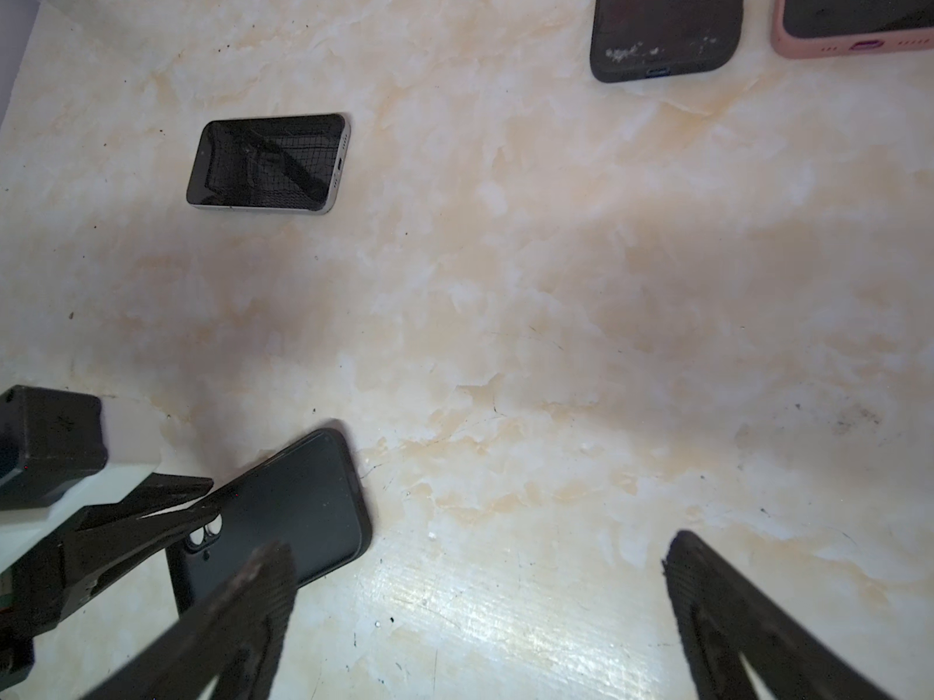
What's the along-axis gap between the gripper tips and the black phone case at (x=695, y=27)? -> Still 0.186 meters.
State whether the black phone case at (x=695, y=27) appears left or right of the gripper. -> Looks like right.
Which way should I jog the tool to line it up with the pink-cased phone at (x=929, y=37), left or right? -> Right, judging by the image.
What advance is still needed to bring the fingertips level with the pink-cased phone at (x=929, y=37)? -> Around 0.143 meters forward.
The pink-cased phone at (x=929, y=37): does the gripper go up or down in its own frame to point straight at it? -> Move the gripper up.
